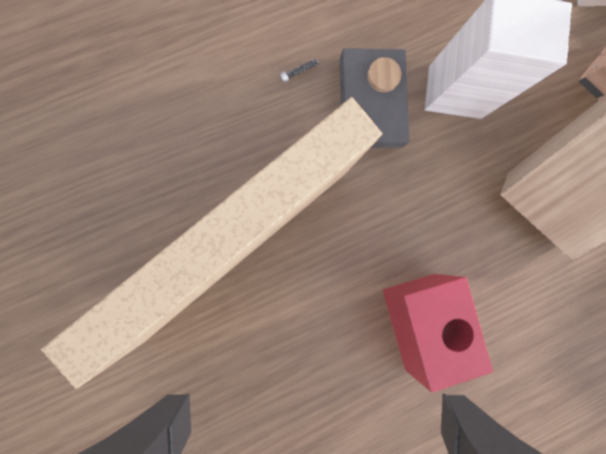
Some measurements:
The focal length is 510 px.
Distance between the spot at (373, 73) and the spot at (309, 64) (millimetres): 49mm
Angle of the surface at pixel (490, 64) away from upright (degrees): 0 deg
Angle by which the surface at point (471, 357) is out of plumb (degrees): 90 deg
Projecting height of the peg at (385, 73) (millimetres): 6mm
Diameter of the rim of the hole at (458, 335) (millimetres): 21mm
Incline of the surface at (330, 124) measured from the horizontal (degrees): 1 deg
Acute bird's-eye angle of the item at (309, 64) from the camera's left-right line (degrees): 29 deg
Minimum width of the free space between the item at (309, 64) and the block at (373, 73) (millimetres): 16mm
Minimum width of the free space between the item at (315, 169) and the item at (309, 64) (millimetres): 55mm
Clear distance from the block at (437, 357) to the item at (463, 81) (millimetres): 121mm
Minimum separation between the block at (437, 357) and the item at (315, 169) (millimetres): 82mm
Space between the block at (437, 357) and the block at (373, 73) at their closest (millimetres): 97mm
